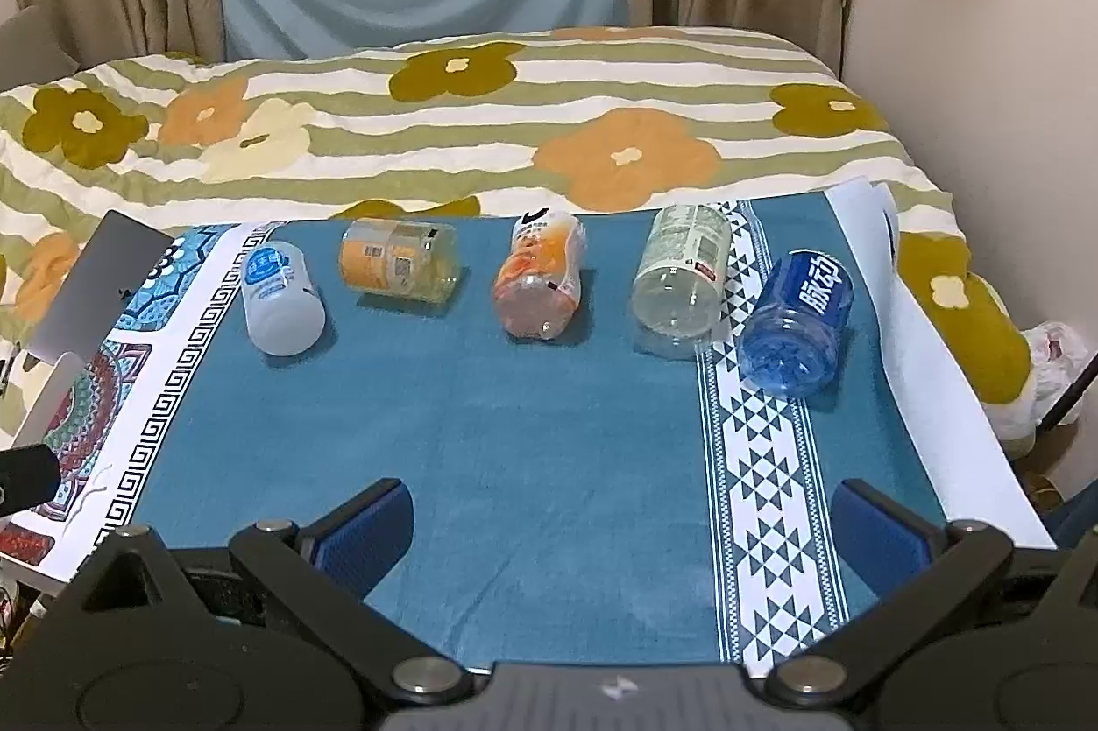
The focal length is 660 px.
will need to grip the blue bottle, how wide is it
Tell me briefly. Answer: The blue bottle: about 0.059 metres.
will need to grip the blue label near (x=816, y=284), how wide is it
Tell me briefly. Answer: The blue label near (x=816, y=284): about 0.056 metres.
Give me the depth of the flowered bedspread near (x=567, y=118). Tell me briefly. Answer: It's roughly 1.087 metres from the lens.
